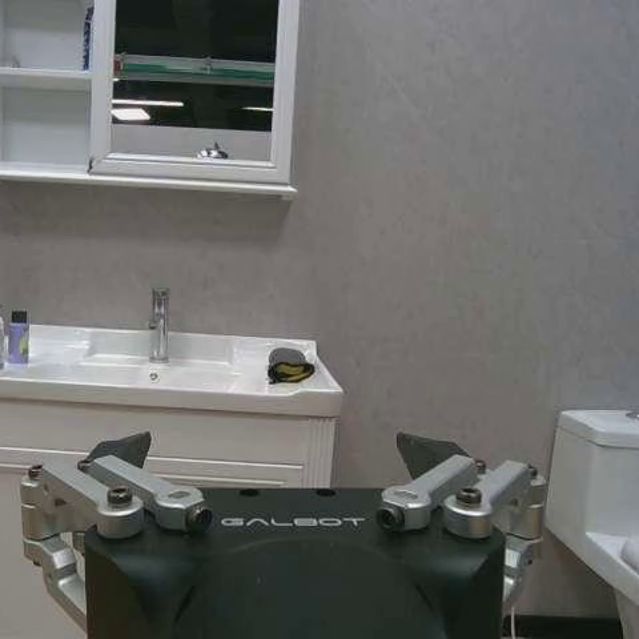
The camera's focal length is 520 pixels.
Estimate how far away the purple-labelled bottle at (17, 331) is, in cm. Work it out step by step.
Real span ≈ 12.3 cm
Edges: (17, 310), (17, 364)
Apparent span = 364 − 310 = 54 px
Distance = focal length × real span ÷ apparent span = 520 × 12.3 ÷ 54 = 118.4 cm
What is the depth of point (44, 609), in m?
0.983
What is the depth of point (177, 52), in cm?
121.9
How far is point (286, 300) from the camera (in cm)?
137.1
